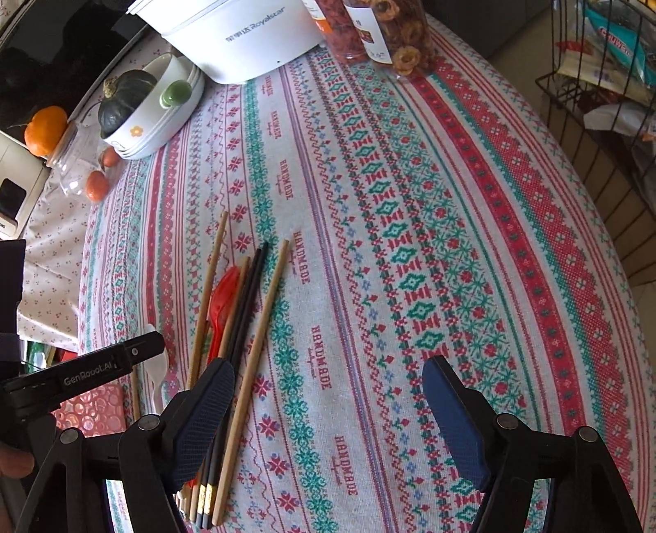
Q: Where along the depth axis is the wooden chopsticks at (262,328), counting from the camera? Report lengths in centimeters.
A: 21
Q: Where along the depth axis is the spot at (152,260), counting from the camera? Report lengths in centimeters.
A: 29
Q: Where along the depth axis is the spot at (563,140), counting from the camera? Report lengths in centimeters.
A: 28
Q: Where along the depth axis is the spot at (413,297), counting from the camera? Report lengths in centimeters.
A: 17
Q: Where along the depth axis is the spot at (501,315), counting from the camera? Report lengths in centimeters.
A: 15
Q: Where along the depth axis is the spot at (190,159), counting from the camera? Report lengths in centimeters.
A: 31
